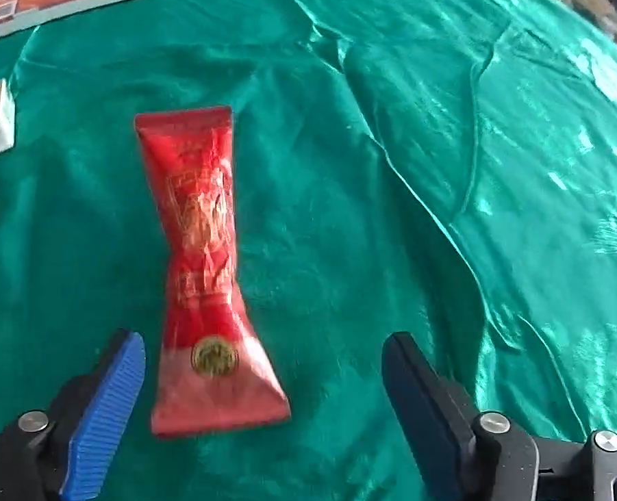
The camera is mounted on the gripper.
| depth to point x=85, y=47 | 266 mm. |
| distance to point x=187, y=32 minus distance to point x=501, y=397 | 140 mm. |
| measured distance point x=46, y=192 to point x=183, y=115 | 84 mm. |
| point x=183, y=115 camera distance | 162 mm. |
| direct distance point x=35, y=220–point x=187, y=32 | 194 mm. |
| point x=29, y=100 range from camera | 222 mm. |
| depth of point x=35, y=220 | 169 mm. |
